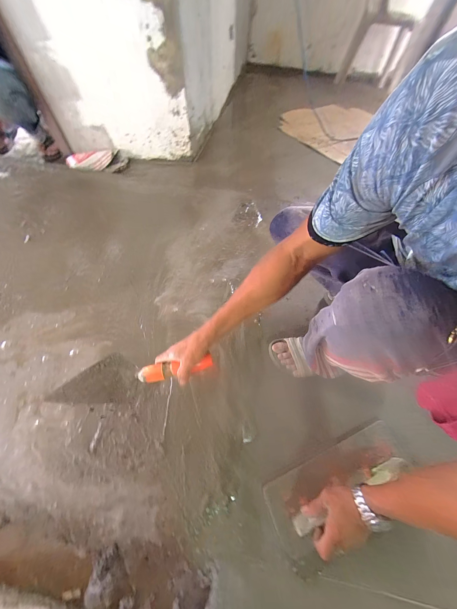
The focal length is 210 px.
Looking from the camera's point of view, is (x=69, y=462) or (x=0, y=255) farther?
(x=0, y=255)

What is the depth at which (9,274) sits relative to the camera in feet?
2.389

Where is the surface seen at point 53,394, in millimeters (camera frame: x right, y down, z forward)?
(-341, 175, 411)

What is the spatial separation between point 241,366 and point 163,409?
222 millimetres

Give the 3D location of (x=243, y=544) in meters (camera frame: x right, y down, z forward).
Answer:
(0.029, 0.465, 0.407)

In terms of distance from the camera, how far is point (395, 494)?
324mm

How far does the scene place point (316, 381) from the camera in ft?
1.877

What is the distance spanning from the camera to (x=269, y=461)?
473 mm

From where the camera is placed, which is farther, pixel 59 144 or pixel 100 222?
pixel 59 144

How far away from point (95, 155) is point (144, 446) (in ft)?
4.702

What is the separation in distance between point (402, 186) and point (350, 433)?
0.550 meters

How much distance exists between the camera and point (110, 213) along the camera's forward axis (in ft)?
2.998

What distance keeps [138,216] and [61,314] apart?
1.606 ft

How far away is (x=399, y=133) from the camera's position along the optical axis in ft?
0.584

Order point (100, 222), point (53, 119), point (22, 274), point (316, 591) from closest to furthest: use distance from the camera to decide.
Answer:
point (316, 591) → point (22, 274) → point (100, 222) → point (53, 119)

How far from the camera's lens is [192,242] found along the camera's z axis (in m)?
0.826

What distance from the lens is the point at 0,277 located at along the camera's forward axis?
2.360 feet

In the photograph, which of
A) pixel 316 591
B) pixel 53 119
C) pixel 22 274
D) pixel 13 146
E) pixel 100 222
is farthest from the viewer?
pixel 13 146

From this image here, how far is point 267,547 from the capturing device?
1.334ft

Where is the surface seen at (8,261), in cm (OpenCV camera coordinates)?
(-80.1, -15.6, 76.6)

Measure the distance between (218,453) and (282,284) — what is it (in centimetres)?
40.0

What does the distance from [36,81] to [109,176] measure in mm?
532
